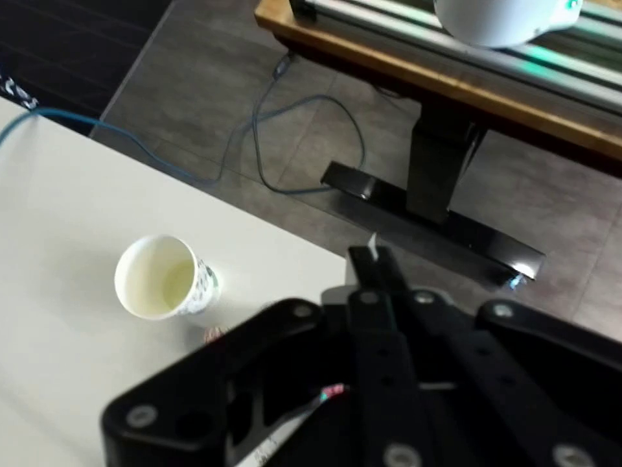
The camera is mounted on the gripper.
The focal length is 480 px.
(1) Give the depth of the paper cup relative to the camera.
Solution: 49.3 centimetres
